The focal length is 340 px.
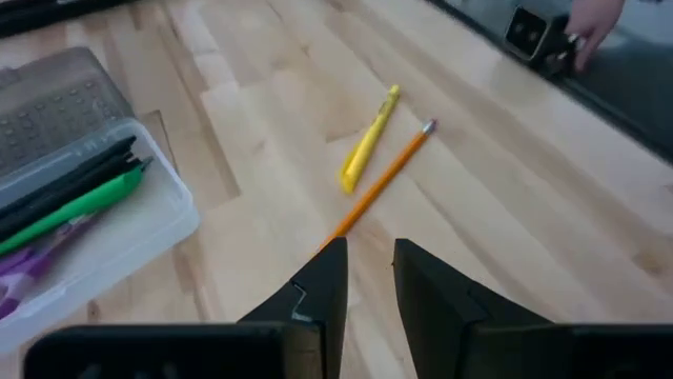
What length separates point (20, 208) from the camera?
0.886 feet

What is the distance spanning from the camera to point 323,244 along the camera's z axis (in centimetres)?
26.1

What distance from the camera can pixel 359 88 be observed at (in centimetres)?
36.8

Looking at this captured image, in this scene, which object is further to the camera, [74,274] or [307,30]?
[307,30]

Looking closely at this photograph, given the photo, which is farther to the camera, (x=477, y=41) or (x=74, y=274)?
(x=477, y=41)

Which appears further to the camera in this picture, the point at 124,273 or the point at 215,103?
the point at 215,103

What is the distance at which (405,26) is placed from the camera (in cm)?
43.0

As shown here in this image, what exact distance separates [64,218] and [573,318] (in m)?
0.387

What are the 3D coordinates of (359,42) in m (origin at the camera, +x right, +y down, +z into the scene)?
(0.024, -0.184, 0.416)

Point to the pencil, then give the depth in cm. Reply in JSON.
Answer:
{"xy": [384, 180], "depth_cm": 29.3}

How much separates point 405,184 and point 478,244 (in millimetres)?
77

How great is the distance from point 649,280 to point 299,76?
359 mm

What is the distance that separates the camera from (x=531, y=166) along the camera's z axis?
11.77 inches

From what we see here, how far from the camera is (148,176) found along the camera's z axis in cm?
31.3

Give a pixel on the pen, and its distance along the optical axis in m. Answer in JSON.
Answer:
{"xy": [370, 147], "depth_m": 0.312}

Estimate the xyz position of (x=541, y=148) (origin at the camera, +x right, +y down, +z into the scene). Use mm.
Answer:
(185, -40, 310)

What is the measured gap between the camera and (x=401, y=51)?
402 millimetres

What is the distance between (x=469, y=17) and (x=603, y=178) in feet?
0.845

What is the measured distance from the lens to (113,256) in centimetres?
26.9
